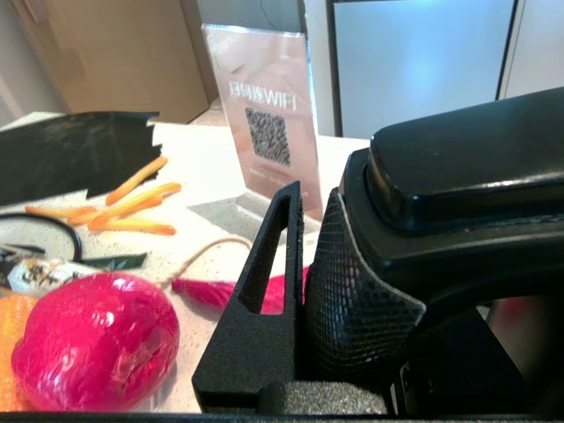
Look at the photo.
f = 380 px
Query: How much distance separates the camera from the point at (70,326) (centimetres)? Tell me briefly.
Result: The point at (70,326) is at a depth of 19.1 cm.
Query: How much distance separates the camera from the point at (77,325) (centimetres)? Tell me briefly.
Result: The point at (77,325) is at a depth of 19.1 cm.
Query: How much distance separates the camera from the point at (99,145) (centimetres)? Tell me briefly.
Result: The point at (99,145) is at a depth of 53.1 cm.
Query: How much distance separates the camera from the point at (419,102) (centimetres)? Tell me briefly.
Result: The point at (419,102) is at a depth of 152.4 cm.
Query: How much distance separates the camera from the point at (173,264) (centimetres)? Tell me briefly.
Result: The point at (173,264) is at a depth of 32.6 cm.
